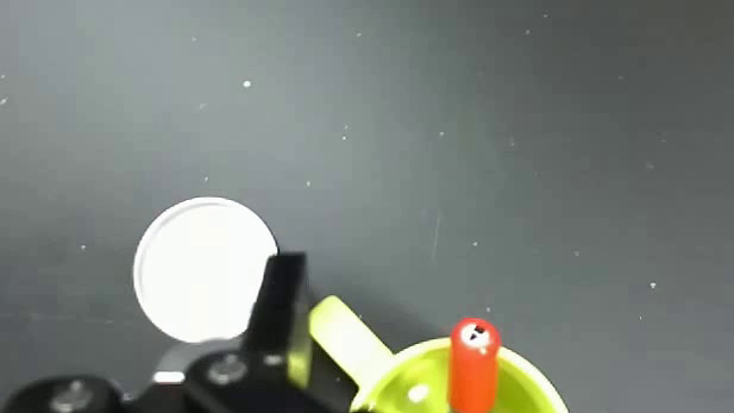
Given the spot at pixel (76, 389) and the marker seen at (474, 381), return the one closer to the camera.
spot at pixel (76, 389)
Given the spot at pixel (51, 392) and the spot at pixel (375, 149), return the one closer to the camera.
spot at pixel (51, 392)
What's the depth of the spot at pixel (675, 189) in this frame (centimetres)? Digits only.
42.6
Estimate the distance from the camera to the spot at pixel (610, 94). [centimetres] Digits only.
43.4
